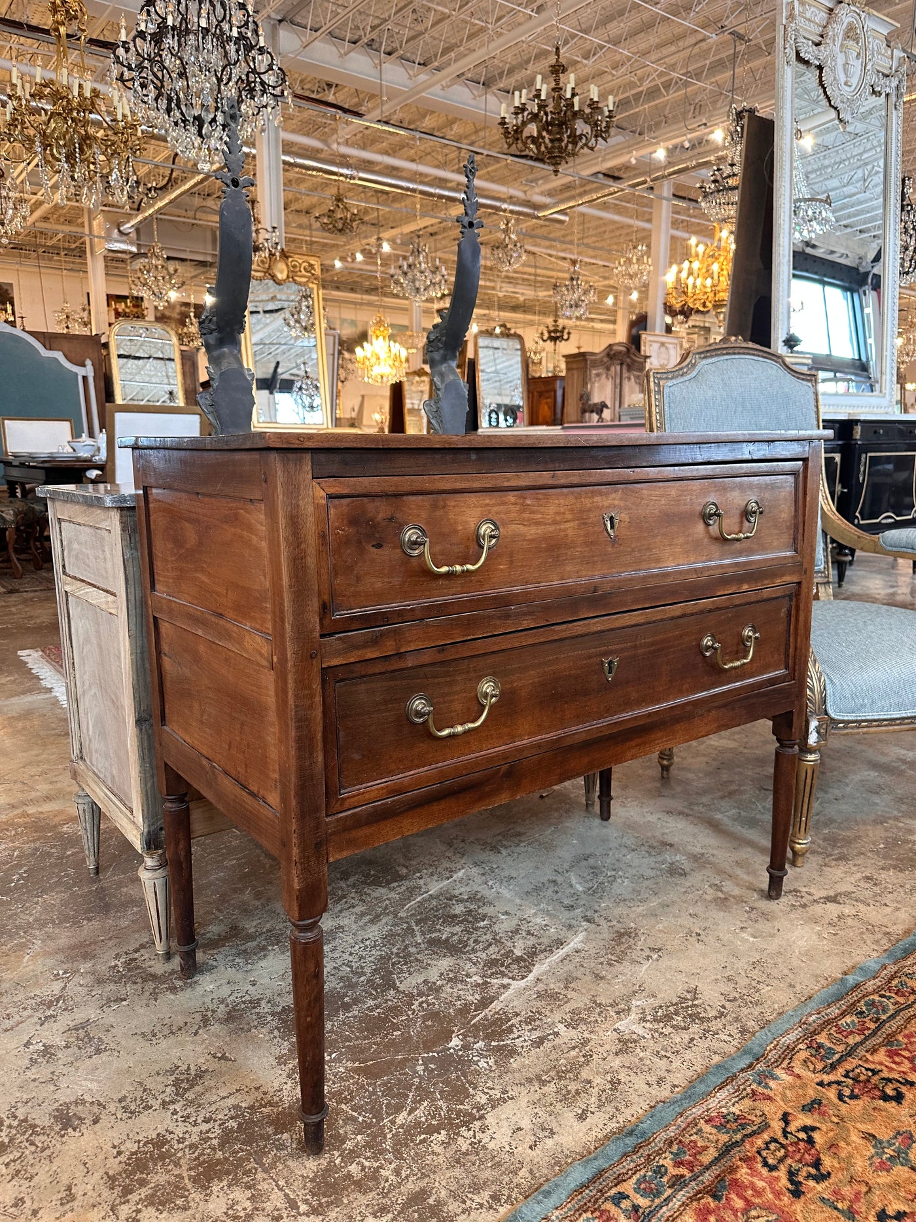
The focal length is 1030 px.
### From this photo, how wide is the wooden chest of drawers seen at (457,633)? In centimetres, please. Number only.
108

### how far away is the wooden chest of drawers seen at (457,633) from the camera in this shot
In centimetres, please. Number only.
150

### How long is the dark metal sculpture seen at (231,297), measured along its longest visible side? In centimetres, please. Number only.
52

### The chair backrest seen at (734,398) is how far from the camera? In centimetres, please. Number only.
232

